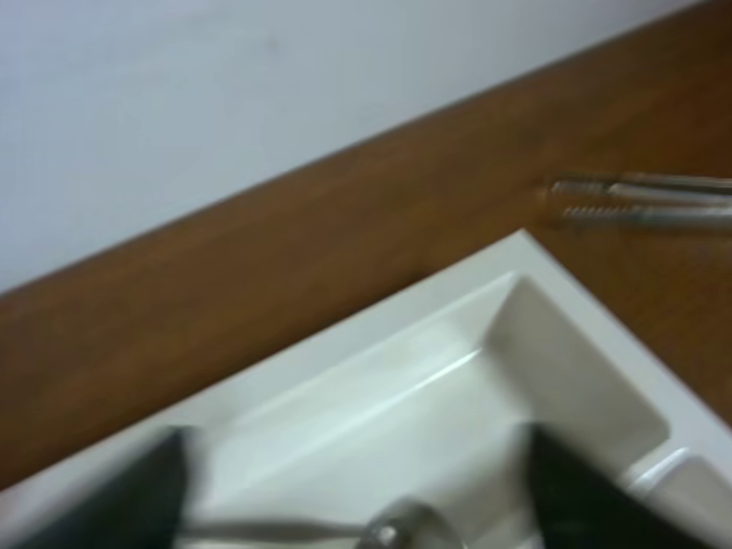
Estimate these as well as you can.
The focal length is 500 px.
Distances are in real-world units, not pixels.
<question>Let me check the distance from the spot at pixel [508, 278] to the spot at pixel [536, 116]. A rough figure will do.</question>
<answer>23cm</answer>
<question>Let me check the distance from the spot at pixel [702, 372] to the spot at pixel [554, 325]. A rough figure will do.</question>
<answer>10cm</answer>
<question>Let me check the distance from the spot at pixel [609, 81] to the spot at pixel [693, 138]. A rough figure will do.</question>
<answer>9cm</answer>
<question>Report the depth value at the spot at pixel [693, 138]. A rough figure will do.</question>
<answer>40cm</answer>
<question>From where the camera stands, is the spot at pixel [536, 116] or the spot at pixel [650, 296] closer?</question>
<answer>the spot at pixel [650, 296]</answer>
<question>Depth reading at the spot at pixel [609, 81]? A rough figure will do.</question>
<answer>45cm</answer>
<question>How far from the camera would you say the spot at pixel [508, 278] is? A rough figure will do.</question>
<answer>25cm</answer>
